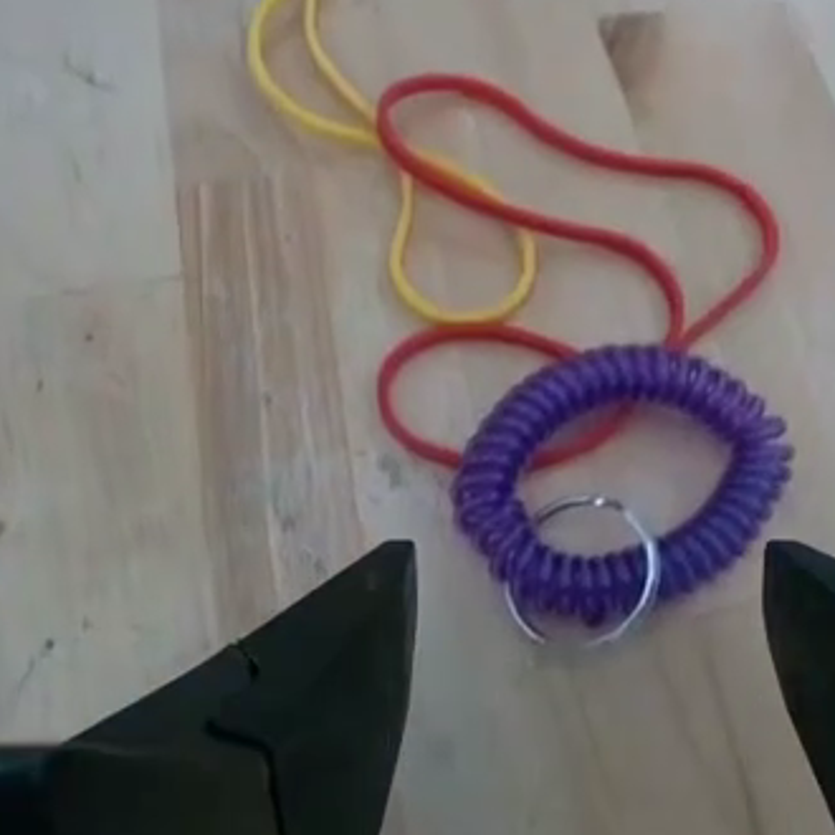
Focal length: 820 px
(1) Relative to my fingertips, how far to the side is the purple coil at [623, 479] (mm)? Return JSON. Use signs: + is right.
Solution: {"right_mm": 9}
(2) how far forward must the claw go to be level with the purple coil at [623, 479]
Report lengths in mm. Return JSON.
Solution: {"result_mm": 33}
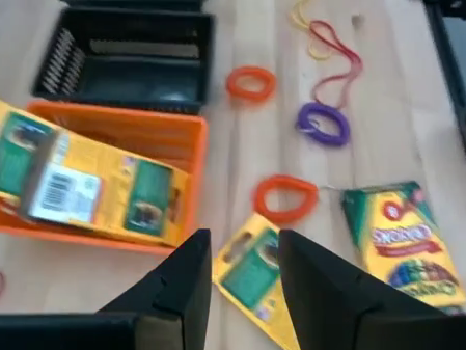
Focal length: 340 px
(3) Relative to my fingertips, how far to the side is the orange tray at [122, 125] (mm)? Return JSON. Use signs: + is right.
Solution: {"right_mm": -85}
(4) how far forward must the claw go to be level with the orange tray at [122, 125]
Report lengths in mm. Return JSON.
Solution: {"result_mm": 184}
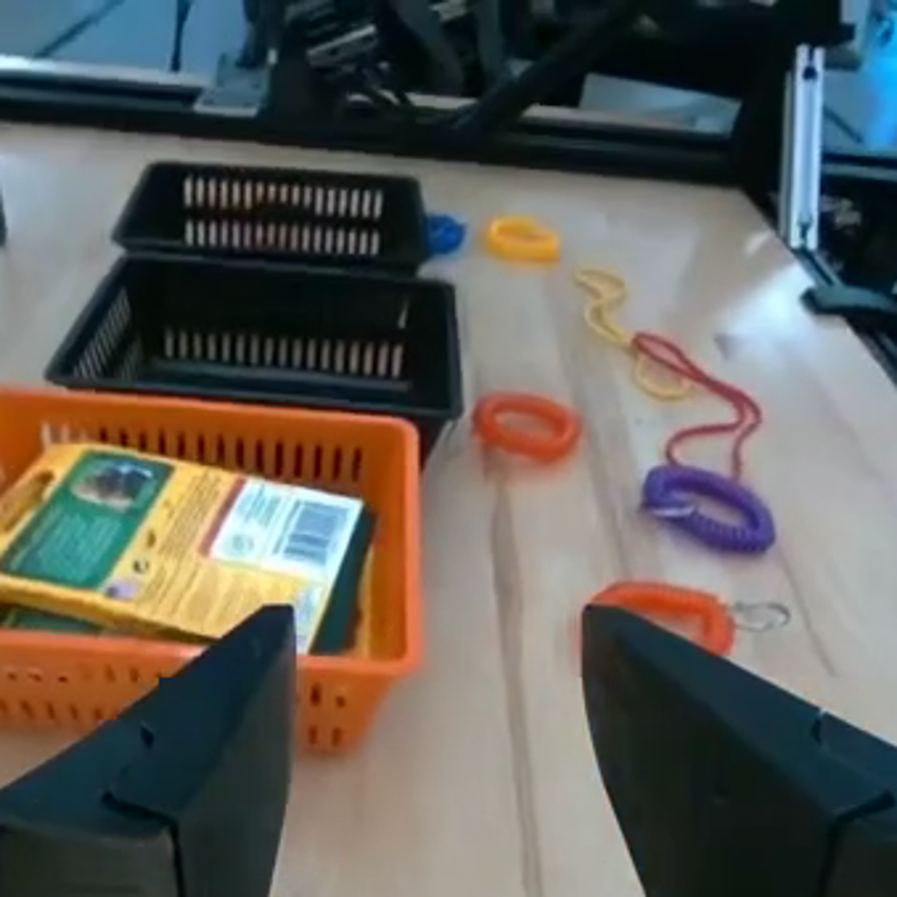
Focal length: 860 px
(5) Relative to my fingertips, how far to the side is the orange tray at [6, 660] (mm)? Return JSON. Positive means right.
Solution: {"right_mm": -103}
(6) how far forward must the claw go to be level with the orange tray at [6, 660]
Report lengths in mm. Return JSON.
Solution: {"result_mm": 100}
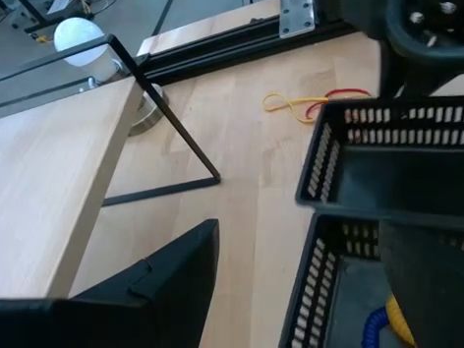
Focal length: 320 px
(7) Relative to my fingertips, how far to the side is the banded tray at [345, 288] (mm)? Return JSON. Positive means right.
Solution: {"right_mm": 49}
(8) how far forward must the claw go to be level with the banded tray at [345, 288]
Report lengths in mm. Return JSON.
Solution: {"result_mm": 104}
